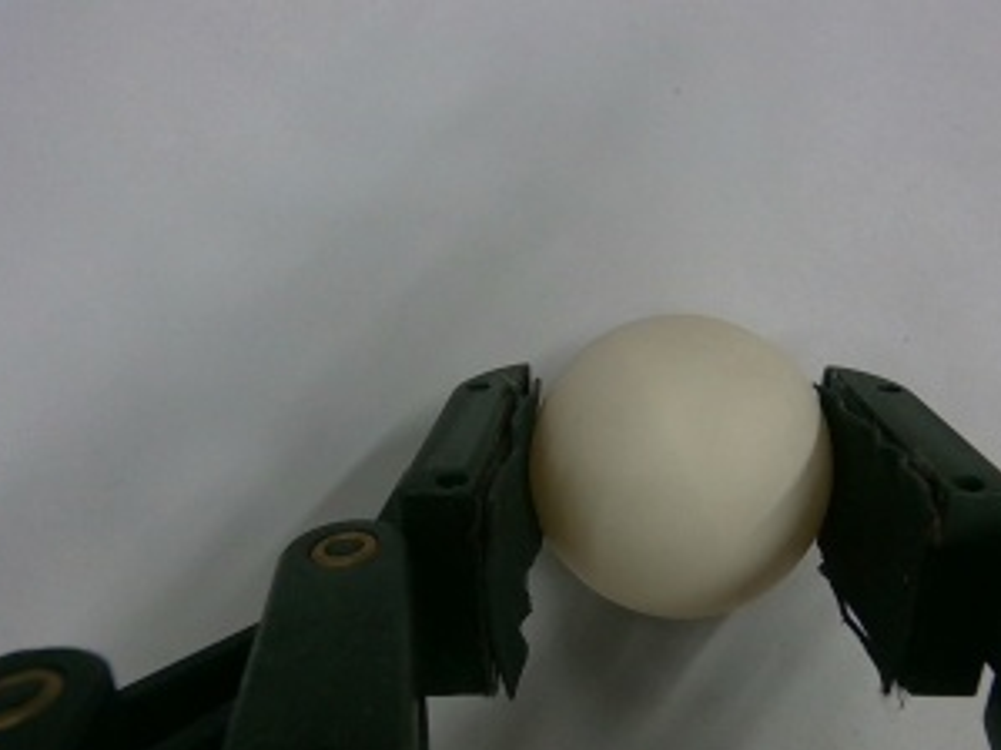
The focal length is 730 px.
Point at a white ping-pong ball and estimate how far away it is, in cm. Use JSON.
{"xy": [681, 443], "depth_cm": 7.3}
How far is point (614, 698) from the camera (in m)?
0.11
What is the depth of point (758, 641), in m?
0.12
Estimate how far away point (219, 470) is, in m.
0.12
